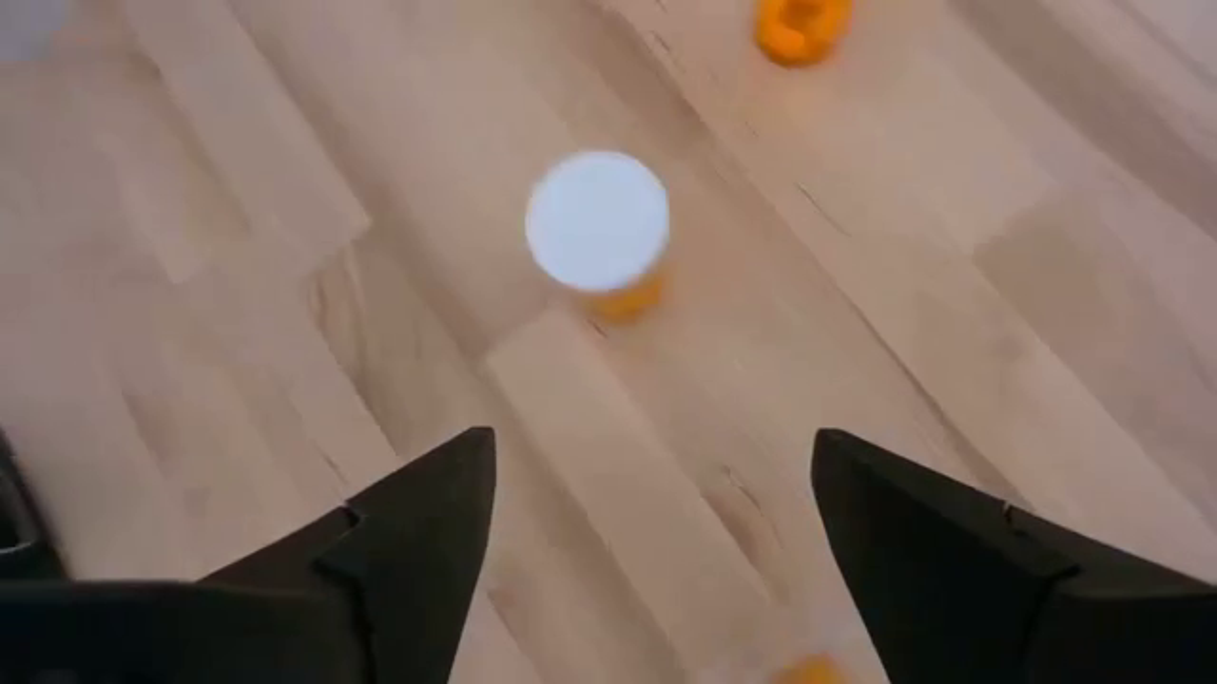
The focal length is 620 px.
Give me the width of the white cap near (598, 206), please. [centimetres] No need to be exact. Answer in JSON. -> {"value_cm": 4}
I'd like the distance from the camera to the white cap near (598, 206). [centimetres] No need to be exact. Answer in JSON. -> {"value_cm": 19}
